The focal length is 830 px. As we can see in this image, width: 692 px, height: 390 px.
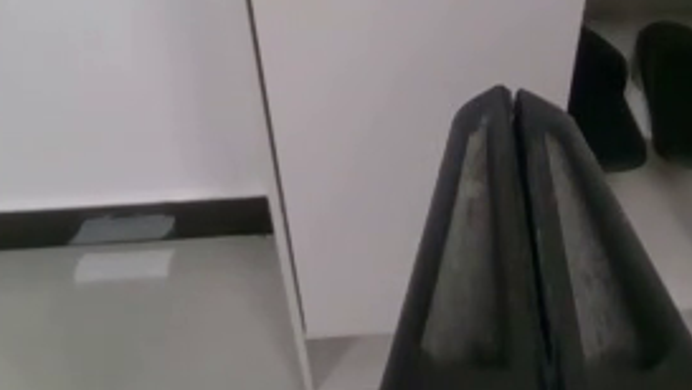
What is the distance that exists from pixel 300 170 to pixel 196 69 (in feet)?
0.841

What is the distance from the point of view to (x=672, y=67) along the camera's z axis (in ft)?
2.807

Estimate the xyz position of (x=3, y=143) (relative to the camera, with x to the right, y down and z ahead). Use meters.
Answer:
(-0.416, -0.065, 1.064)

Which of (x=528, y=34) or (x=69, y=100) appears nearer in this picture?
(x=528, y=34)

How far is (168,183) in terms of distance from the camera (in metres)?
1.129

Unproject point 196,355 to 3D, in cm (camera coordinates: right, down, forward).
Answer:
(-18.6, 20.3, 108.5)

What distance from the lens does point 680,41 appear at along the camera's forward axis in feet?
2.872

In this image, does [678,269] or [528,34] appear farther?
[678,269]

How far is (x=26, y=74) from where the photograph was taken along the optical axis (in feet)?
3.254

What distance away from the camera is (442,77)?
725 millimetres

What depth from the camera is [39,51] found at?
0.969m

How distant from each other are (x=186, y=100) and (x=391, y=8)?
43.1cm

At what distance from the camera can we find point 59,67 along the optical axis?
98.5 cm

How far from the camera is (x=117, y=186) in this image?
1.128 meters

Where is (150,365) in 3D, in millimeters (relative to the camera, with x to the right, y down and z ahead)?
(-241, 213, 1080)

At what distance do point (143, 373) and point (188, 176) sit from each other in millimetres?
257

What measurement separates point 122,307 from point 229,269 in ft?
0.472

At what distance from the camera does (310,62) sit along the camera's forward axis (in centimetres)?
71.3

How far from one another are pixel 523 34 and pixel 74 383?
28.17 inches

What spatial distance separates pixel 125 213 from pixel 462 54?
0.618 meters
